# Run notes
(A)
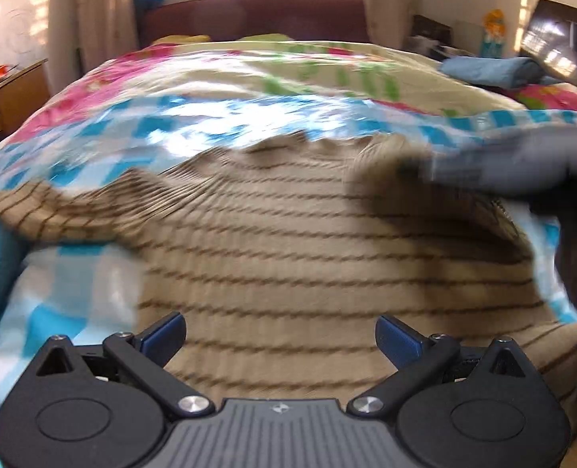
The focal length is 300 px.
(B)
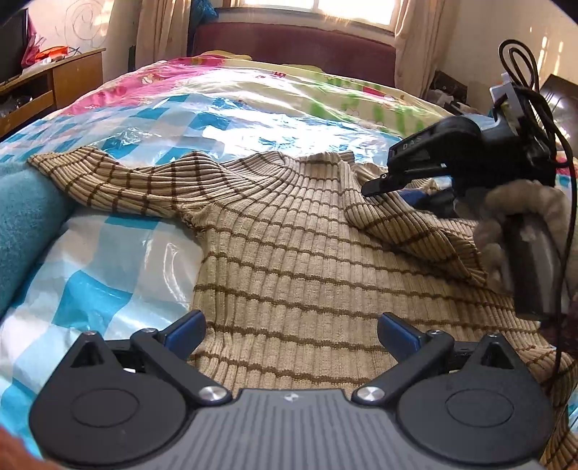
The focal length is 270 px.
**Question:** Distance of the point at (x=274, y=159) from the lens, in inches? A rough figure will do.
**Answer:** Approximately 13 inches.

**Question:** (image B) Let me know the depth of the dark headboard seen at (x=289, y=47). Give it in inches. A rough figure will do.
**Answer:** Maybe 63 inches.

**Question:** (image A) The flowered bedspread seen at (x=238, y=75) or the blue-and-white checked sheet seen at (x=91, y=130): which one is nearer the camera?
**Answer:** Going with the blue-and-white checked sheet.

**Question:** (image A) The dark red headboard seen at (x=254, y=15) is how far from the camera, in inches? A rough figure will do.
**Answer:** That's 63 inches.

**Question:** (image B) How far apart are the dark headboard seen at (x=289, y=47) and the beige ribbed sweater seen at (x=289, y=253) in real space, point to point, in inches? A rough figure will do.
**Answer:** approx 80 inches

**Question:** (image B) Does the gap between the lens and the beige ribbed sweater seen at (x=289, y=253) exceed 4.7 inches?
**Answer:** yes

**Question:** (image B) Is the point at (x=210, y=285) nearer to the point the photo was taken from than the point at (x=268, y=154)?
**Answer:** yes

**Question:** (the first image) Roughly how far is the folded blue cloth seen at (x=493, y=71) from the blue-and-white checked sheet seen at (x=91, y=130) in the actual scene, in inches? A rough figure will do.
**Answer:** 40 inches

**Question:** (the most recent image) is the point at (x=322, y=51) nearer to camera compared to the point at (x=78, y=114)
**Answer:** no

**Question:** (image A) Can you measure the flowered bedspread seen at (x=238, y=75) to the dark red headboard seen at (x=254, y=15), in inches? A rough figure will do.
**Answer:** Approximately 61 inches.

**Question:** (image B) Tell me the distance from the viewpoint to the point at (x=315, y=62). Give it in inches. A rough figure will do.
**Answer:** Around 64 inches.

